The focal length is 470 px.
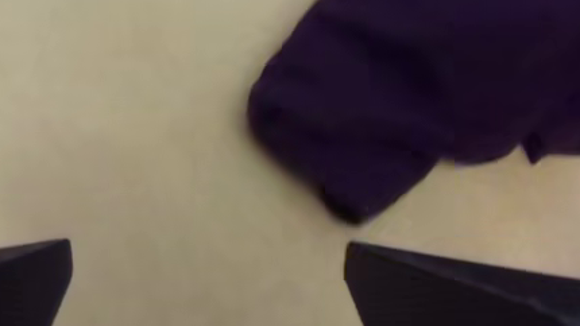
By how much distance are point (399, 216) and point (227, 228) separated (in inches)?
4.85

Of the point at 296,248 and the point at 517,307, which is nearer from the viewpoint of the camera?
the point at 517,307

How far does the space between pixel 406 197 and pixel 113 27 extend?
0.744 ft

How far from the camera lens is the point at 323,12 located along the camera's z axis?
302mm

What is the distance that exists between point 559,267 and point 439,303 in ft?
1.267

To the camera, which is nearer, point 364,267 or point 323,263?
point 364,267

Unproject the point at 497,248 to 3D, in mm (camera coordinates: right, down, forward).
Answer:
(169, 69, 345)

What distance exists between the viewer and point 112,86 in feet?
0.841

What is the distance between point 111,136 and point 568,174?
16.93 inches

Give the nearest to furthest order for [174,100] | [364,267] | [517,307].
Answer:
[517,307] < [364,267] < [174,100]

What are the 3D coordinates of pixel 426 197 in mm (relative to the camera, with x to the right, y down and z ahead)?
(100, 25, 328)

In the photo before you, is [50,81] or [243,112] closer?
[50,81]

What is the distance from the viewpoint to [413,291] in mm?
84

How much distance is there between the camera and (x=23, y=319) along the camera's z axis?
0.246 ft

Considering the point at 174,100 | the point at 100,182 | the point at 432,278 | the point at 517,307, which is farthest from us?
the point at 174,100

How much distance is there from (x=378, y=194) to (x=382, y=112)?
0.169 feet

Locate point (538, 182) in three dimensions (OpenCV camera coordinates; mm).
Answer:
(236, 21, 394)

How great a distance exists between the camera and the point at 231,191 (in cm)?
26.8

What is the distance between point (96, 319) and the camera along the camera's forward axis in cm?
21.6

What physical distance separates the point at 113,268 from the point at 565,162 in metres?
0.433

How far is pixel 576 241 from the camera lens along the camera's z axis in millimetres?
399

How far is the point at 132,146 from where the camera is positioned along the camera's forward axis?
25.1 centimetres

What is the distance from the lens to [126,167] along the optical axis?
24.6 centimetres
